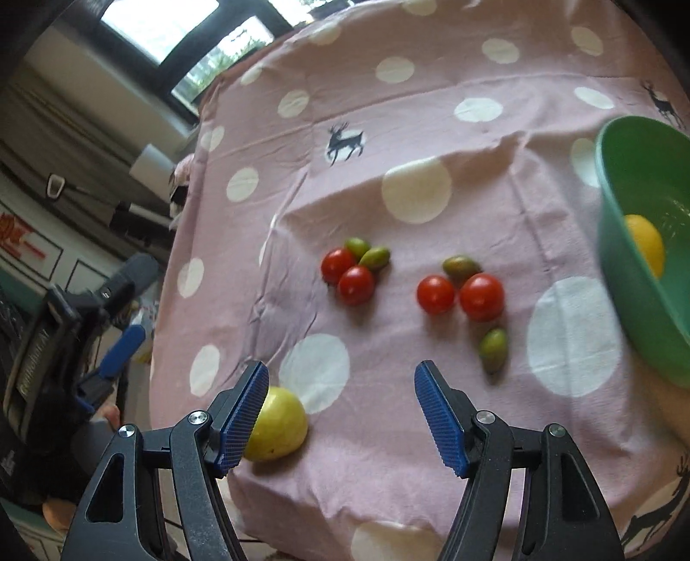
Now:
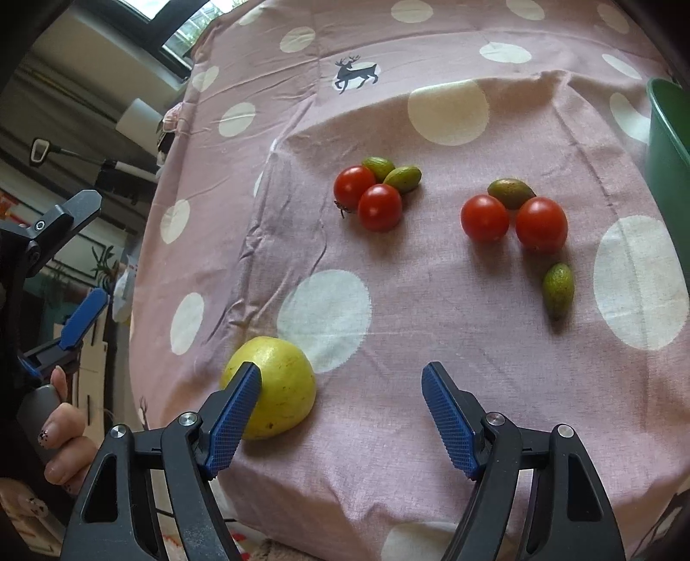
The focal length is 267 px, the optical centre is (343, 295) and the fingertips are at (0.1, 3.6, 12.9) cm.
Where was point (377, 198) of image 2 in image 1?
[353, 278]
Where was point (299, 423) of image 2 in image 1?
[294, 450]
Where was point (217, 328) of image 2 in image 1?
[231, 377]
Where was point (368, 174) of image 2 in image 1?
[347, 256]
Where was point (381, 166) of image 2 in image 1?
[358, 247]
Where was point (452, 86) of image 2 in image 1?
[418, 165]
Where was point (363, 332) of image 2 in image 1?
[343, 384]
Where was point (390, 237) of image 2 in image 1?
[363, 308]
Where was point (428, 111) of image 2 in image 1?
[398, 191]
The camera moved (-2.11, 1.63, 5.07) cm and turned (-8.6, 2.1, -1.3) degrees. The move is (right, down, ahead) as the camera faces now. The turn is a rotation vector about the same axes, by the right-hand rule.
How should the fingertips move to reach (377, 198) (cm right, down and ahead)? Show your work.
In image 1: (353, 278)
Lens distortion: too large to triangulate
Estimated depth ≈ 15.7 cm
Right of the camera ≈ 2.1 cm
Down from the camera ≈ -6.0 cm
From the fingertips = (right, down, depth) - fingertips = (2.1, -6.0, 15.7) - (0.1, 3.6, 12.9) = (2.0, -9.6, 2.8) cm
Between the fingers? no
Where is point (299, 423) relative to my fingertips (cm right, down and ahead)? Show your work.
In image 1: (294, 450)
Lens distortion: too large to triangulate
Estimated depth ≈ 13.8 cm
Right of the camera ≈ -2.5 cm
Down from the camera ≈ 7.3 cm
From the fingertips = (right, down, depth) - fingertips = (-2.5, 7.3, 13.8) - (0.1, 3.6, 12.9) = (-2.6, 3.7, 0.9) cm
Between the fingers? no
